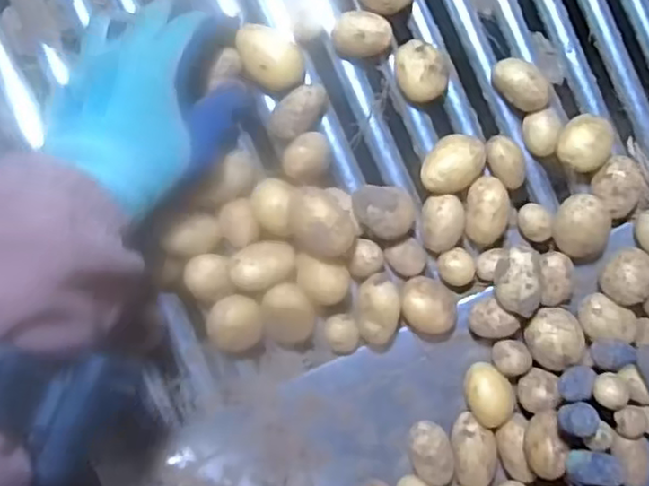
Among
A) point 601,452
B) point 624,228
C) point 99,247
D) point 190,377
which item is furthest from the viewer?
point 190,377

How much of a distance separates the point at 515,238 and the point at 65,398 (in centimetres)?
28.7

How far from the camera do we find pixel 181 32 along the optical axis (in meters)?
0.411

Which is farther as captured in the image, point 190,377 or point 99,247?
point 190,377

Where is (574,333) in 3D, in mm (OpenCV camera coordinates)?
(173, 63, 433)

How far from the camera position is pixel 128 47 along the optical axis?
403mm

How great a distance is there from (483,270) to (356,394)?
0.129m

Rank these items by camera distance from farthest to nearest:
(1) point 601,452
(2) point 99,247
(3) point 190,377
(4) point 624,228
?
(3) point 190,377 > (4) point 624,228 > (1) point 601,452 > (2) point 99,247

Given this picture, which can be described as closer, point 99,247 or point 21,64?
point 99,247

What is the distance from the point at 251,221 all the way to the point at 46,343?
0.147 metres

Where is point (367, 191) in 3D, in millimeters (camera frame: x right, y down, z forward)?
(30, -35, 433)

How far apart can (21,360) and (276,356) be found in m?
0.186

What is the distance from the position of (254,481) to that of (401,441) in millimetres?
107

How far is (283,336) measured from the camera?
0.477 m

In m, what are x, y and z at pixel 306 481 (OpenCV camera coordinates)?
(-0.008, 0.166, 0.496)

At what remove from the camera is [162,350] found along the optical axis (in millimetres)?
496

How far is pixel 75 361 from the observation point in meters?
0.369

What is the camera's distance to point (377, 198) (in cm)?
43.0

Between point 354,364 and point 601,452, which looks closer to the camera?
point 601,452

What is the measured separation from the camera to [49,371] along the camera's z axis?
36.0cm

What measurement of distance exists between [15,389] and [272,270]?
156 mm

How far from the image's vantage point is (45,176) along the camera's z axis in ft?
1.153

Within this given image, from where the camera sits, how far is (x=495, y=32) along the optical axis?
0.448 m
